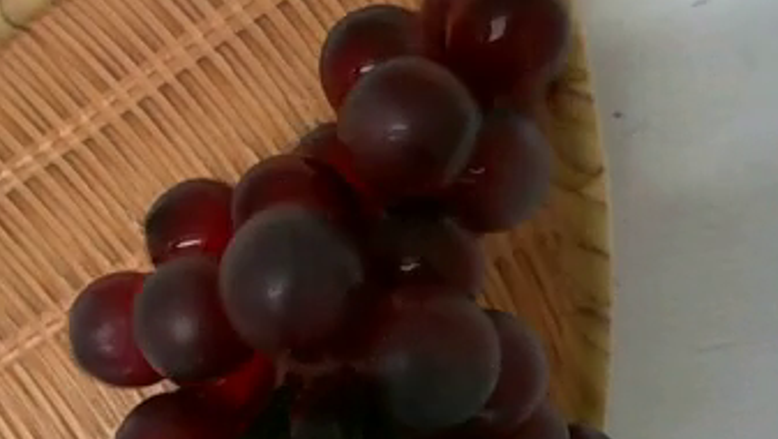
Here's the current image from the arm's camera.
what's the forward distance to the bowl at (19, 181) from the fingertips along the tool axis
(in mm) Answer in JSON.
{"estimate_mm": 88}
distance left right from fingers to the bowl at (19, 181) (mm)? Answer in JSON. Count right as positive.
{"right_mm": -83}
